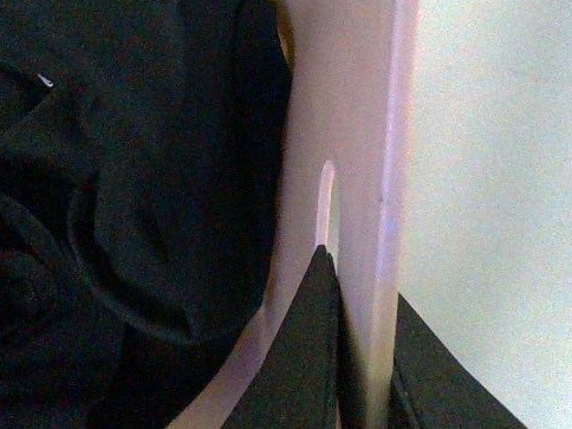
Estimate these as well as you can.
gripper pushed 0.06 metres where it points... still short of the black printed garment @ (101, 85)? -> Yes
Is the black printed garment on the left or right of the gripper as seen in the photo? -> Left
